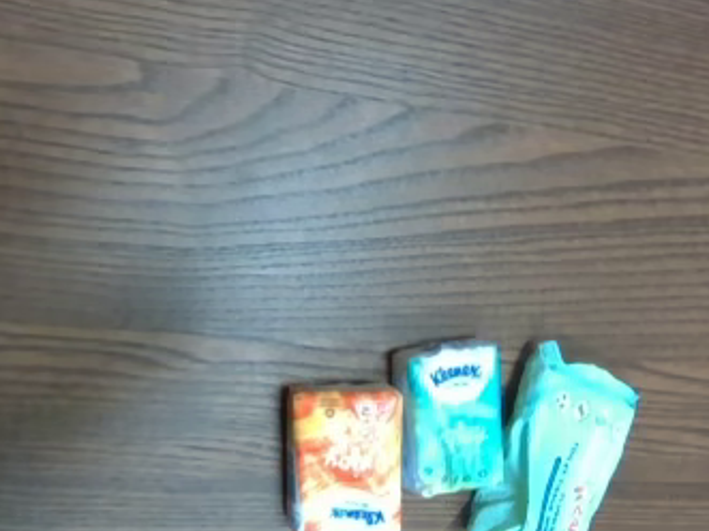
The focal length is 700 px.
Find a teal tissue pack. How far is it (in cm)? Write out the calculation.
Position in the image: (444, 371)
Endpoints: (443, 342), (459, 489)
Apparent size = sqrt((459 - 443)**2 + (489 - 342)**2) = 148 px
Real size ~ 7.5 cm
Depth = focal length * real size / apparent size = 700 * 7.5 / 148 = 35.5 cm
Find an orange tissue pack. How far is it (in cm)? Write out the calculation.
Position in the image: (343, 420)
Endpoints: (288, 462), (399, 462)
Apparent size = 399 - 288 = 111 px
Real size ~ 5.3 cm
Depth = focal length * real size / apparent size = 700 * 5.3 / 111 = 33.4 cm
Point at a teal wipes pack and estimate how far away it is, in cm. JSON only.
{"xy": [577, 405], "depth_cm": 36.8}
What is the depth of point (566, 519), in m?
0.374
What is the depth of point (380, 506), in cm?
33.8
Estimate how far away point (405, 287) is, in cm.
35.9
